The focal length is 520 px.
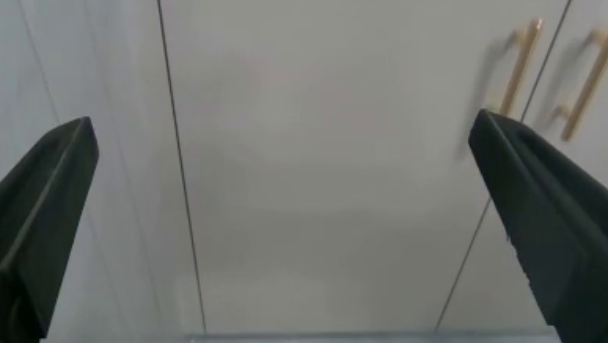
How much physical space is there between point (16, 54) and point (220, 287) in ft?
1.989

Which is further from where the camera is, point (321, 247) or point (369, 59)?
point (321, 247)

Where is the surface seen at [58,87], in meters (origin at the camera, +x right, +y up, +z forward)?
(-0.141, 0.049, 0.280)

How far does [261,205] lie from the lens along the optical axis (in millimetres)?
661

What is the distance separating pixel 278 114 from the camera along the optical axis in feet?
1.816

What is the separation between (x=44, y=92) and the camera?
26.1 cm

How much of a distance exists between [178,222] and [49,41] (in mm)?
427

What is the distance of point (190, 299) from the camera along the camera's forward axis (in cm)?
80.1

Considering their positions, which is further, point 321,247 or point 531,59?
point 321,247

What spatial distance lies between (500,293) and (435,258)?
15.4 centimetres

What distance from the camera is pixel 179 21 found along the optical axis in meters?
0.459

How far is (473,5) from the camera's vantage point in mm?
490

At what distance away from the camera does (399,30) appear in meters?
0.499

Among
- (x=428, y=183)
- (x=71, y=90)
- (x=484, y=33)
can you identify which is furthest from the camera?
(x=428, y=183)

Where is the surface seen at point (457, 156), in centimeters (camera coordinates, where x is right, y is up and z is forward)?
(18.1, 1.9, 63.4)

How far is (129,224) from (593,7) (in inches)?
19.06

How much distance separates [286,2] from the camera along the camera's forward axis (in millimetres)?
461

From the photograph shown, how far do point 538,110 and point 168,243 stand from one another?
18.89 inches

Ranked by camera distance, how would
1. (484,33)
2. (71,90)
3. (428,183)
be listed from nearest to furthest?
(71,90), (484,33), (428,183)

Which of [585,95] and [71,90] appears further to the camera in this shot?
[585,95]

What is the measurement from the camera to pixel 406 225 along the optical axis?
720mm

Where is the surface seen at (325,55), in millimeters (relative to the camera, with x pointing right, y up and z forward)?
(21, 115, 509)

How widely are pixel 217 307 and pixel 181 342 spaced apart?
8.3cm
